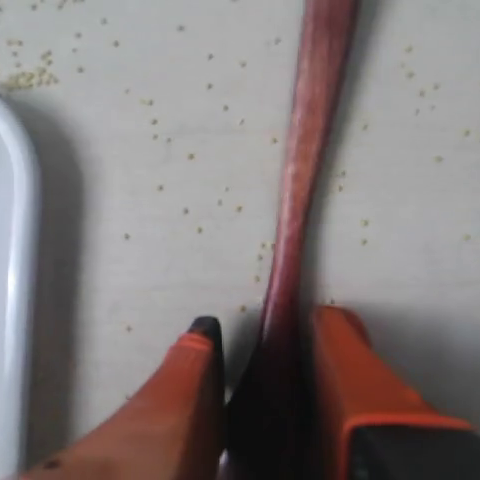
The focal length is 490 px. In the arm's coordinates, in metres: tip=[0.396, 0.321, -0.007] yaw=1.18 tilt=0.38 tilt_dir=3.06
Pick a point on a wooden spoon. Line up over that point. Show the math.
Wooden spoon: pixel (308, 150)
Spot straight below the gripper: (268, 357)
Error right in the image ≈ 0.009 m
Error up in the image ≈ 0.051 m
Image right, in the arm's axes = (cos(yaw), sin(yaw)) = (cos(1.18), sin(1.18)) = (0.381, 0.925)
Image up, in the arm's axes = (-sin(yaw), cos(yaw)) = (-0.925, 0.381)
Move = error right × image right + error up × image up = 0.009 × (0.381, 0.925) + 0.051 × (-0.925, 0.381) = (-0.044, 0.028) m
Goal = tip + move = (0.396, 0.321) + (-0.044, 0.028) = (0.352, 0.349) m
Distance to move = √((-0.044)² + 0.028²) = 0.052 m
Already lined up (within 0.02 m)? 0.052 ≥ 0.02, so no
